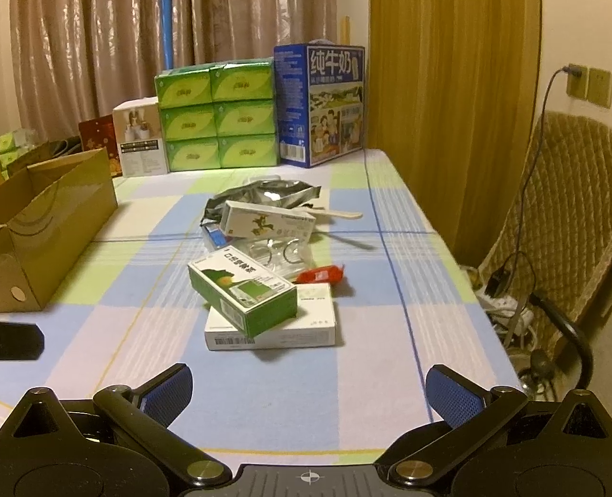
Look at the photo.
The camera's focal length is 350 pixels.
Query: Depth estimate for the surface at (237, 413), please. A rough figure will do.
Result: About 26 cm
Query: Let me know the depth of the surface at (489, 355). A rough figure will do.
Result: About 30 cm
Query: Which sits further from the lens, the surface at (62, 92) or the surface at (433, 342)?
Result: The surface at (62, 92)
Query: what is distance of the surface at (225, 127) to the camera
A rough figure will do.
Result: About 76 cm
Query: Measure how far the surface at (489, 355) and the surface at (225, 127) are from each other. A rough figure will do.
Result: About 69 cm
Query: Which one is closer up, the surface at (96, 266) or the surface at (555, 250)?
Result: The surface at (96, 266)
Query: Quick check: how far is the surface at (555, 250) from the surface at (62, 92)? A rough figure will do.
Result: About 229 cm
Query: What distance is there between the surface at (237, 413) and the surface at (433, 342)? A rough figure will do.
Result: About 20 cm
